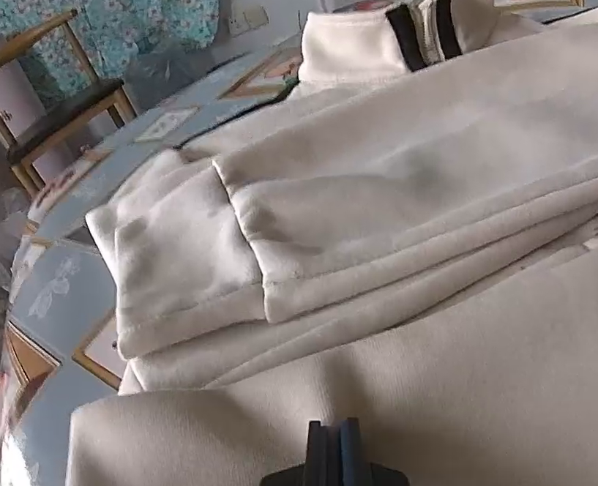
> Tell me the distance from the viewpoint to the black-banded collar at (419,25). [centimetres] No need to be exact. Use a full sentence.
The camera's distance to the black-banded collar at (419,25) comes out to 29 centimeters.
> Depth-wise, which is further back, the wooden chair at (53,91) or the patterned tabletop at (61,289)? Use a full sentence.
Depth comparison of the wooden chair at (53,91) and the patterned tabletop at (61,289): the farther is the wooden chair.
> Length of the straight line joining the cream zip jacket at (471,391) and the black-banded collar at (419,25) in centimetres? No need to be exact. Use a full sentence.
The real-world distance between the cream zip jacket at (471,391) and the black-banded collar at (419,25) is approximately 27 centimeters.
